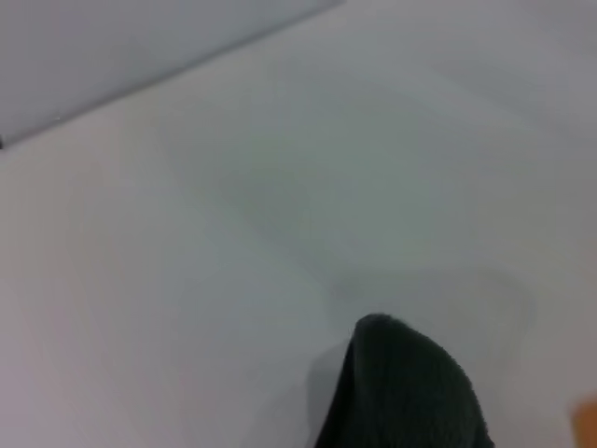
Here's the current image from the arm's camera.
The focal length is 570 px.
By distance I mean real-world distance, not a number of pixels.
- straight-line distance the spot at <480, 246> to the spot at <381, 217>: 5.7 cm
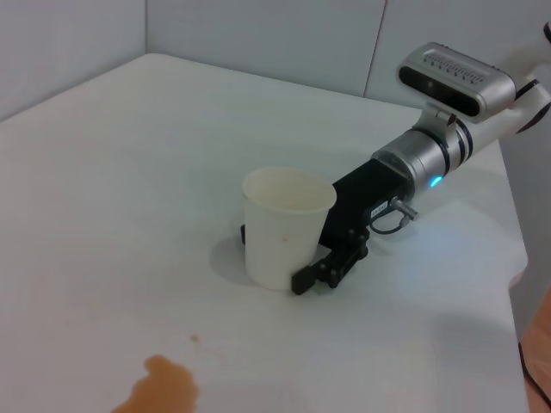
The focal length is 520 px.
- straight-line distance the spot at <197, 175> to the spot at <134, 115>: 16.9 cm
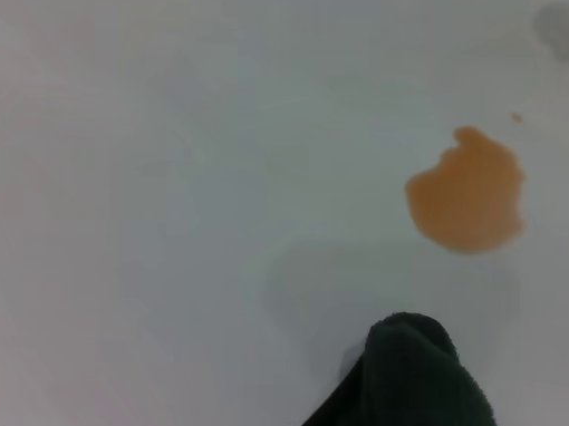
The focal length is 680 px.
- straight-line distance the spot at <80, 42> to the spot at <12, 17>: 4.2 cm
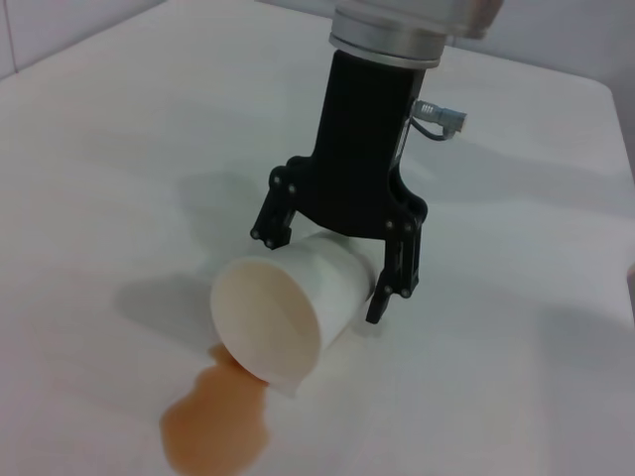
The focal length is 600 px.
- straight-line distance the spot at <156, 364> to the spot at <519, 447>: 19.8 cm
